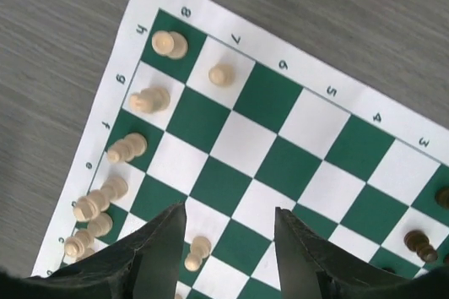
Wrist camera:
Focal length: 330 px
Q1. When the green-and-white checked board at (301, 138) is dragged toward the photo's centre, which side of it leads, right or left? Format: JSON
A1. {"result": "left"}

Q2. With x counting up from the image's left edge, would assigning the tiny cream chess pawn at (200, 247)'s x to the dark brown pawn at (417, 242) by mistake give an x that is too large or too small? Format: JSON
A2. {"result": "too small"}

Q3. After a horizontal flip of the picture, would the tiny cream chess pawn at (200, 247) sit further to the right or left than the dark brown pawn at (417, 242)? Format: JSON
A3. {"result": "right"}

